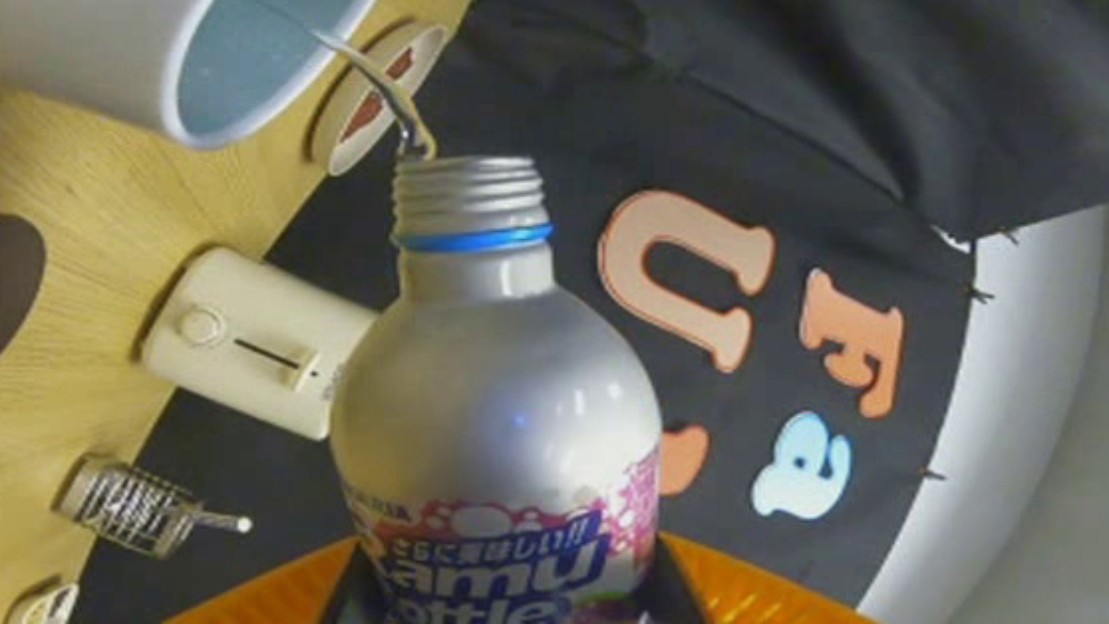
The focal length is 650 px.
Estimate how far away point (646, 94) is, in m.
0.90
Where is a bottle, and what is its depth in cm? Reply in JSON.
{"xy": [491, 416], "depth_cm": 10.3}
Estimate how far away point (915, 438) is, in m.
1.03
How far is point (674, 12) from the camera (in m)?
0.82
